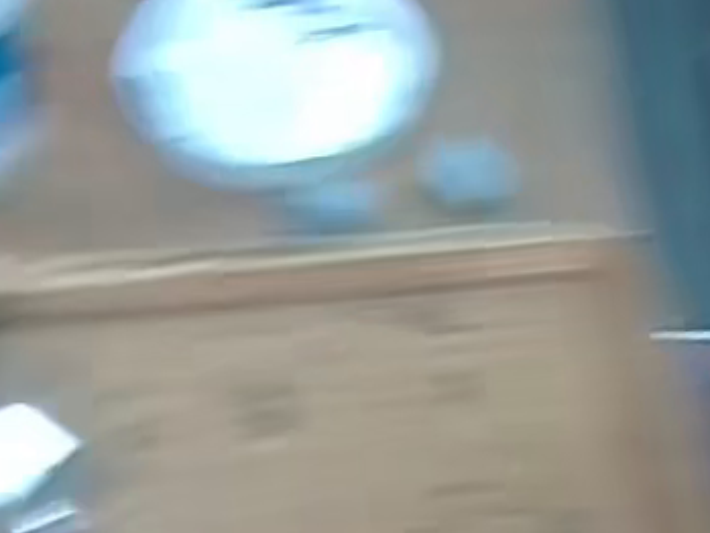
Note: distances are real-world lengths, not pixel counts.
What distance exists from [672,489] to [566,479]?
0.126 ft

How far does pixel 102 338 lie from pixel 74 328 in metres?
0.012

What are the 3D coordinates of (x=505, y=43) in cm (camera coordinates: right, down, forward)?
(7.7, -11.4, 67.1)

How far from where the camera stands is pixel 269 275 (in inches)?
20.91

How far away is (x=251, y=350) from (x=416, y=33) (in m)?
0.189

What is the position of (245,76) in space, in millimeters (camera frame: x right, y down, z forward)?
(-51, -88, 599)

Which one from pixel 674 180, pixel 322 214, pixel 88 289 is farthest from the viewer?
pixel 674 180

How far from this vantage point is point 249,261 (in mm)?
533

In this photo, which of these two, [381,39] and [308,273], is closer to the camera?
[308,273]

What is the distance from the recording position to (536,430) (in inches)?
20.32

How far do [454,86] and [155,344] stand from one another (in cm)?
23.4

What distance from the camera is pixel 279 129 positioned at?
1.944 feet

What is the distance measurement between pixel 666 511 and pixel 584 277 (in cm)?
9.3

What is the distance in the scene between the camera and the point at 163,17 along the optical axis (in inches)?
23.80

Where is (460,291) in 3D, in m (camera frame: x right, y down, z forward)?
(0.043, 0.010, 0.535)

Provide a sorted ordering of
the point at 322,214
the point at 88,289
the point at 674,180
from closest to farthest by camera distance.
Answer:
the point at 88,289 → the point at 322,214 → the point at 674,180

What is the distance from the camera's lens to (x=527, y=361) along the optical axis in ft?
1.720

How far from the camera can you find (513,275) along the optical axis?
0.531 meters

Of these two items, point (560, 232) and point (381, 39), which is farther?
point (381, 39)

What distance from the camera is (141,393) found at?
50.2 cm

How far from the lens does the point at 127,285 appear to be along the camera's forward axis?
20.20 inches

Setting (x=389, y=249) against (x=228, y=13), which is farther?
(x=228, y=13)

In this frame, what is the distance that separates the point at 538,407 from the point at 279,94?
18.9 centimetres
